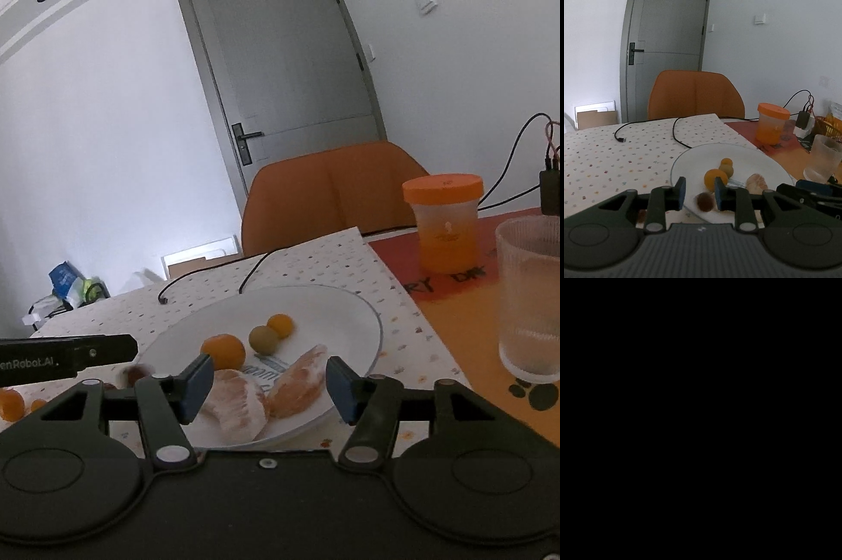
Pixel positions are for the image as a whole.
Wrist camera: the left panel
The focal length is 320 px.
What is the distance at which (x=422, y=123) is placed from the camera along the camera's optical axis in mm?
1103

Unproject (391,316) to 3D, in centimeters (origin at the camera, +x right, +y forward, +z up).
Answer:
(10.5, 28.9, -3.3)

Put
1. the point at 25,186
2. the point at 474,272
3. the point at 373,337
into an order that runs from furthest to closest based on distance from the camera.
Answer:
the point at 25,186 → the point at 474,272 → the point at 373,337

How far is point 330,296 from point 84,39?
7.192 ft

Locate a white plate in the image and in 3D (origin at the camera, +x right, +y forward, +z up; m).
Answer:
(354, 318), at (0.061, 0.258, -0.031)

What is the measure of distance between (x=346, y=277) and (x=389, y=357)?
17.6 cm

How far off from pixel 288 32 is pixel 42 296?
2.363 meters

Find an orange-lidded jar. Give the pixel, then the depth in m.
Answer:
(446, 219), 0.318 m

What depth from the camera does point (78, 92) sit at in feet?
4.662

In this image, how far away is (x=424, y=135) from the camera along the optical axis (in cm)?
112.5

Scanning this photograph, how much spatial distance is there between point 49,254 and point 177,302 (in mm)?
1948

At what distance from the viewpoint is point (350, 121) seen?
60.69 inches

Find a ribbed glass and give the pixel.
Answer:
(546,296)

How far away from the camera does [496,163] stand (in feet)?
2.404

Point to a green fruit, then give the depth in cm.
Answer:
(263, 340), 27.5 cm

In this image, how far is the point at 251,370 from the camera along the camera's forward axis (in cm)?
26.9

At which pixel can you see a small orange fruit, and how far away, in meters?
(281,324), 0.293 meters

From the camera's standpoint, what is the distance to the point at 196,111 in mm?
1522

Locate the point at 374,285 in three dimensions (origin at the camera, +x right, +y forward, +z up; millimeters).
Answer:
(107, 360, -5)

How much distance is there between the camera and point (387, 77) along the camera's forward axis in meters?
1.247

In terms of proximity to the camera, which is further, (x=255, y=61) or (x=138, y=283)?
(x=138, y=283)

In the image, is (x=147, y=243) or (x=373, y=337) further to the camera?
(x=147, y=243)
